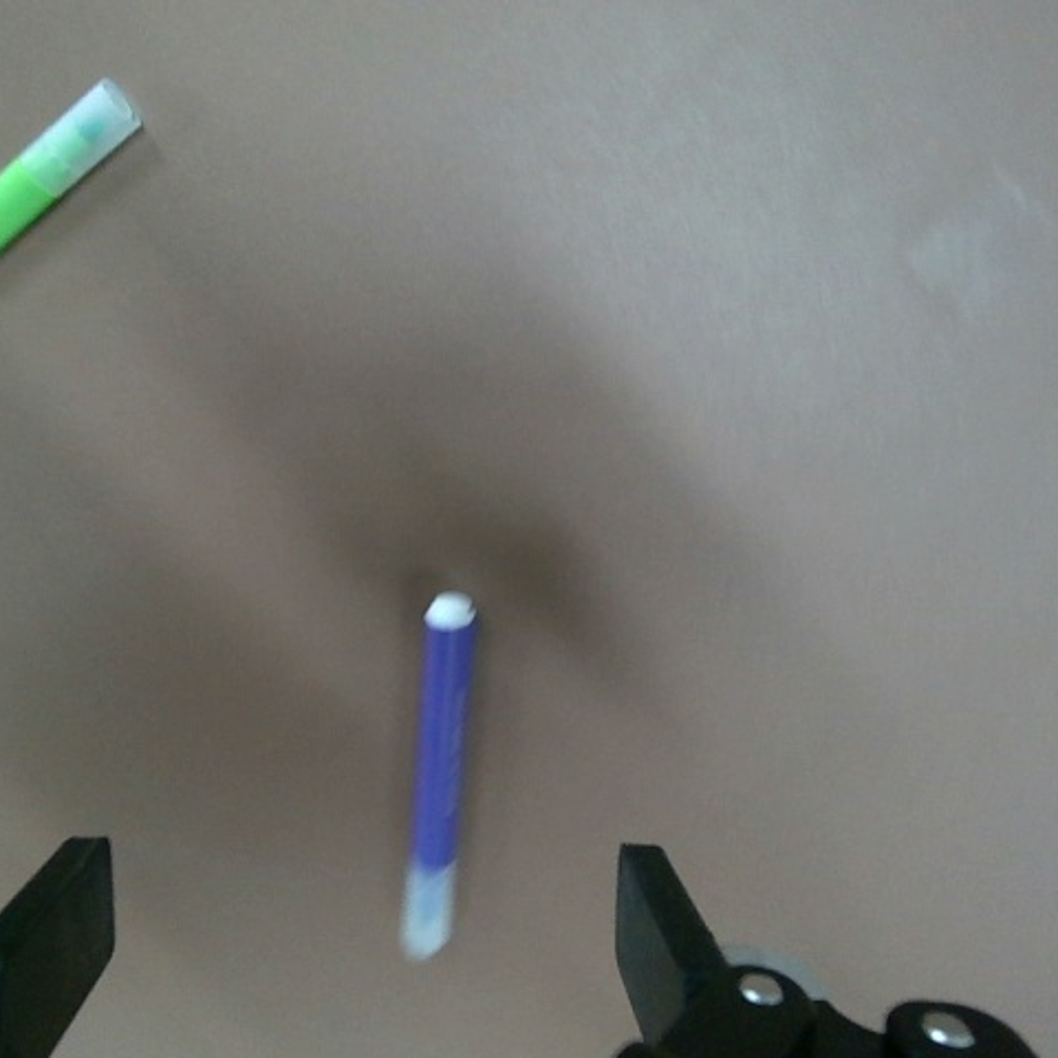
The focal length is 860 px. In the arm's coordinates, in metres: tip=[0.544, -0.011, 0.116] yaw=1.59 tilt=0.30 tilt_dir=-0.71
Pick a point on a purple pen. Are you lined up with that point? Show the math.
Purple pen: at (450, 618)
Spot straight below the gripper: (460, 626)
Error right in the picture ≈ -0.004 m
Error up in the picture ≈ 0.003 m
Picture right, in the arm's axes = (cos(yaw), sin(yaw)) = (cos(1.59), sin(1.59)) = (-0.019, 1.000)
Picture up, in the arm's axes = (-sin(yaw), cos(yaw)) = (-1.000, -0.019)
Move = error right · picture right + error up · picture up = -0.004 · (-0.019, 1.000) + 0.003 · (-1.000, -0.019) = (-0.003, -0.004) m
Goal = tip + move = (0.544, -0.011) + (-0.003, -0.004) = (0.541, -0.015) m
Distance to move = √((-0.003)² + (-0.004)²) = 0.005 m
Lined up (within 0.02 m)? 0.005 < 0.02, so yes
